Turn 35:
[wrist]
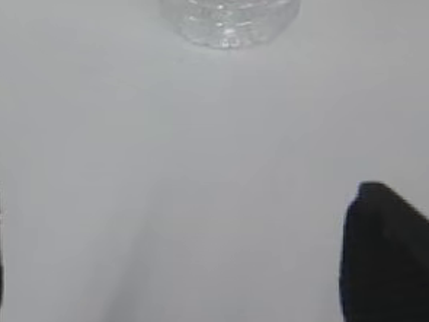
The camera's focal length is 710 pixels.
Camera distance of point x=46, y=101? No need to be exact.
The camera is 0.28m from point x=46, y=101.
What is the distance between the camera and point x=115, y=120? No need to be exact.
Looks like 0.27m.
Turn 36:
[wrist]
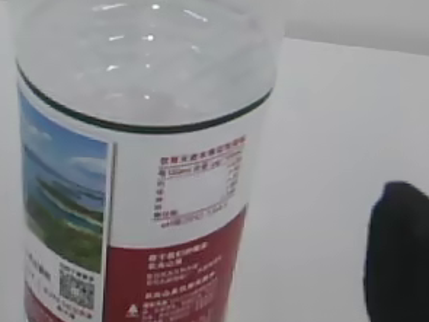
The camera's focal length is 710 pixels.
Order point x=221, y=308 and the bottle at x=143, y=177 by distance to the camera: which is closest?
The bottle at x=143, y=177 is closer.
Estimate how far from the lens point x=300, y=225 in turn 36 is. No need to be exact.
Point x=300, y=225 in turn 36 sits about 0.30m away.
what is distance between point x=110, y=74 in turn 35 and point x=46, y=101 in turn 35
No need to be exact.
Estimated: 0.03m.
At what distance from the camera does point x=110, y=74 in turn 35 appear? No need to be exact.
Its depth is about 0.29m.
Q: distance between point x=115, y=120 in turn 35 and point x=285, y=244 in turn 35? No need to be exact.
That's roughly 0.08m.
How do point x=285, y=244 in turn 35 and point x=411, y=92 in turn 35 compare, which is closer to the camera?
Looks like point x=285, y=244 in turn 35.
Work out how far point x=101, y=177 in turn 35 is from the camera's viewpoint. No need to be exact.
Somewhere near 0.25m.
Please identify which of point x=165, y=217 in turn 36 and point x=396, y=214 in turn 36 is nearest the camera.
Point x=396, y=214 in turn 36 is closer.
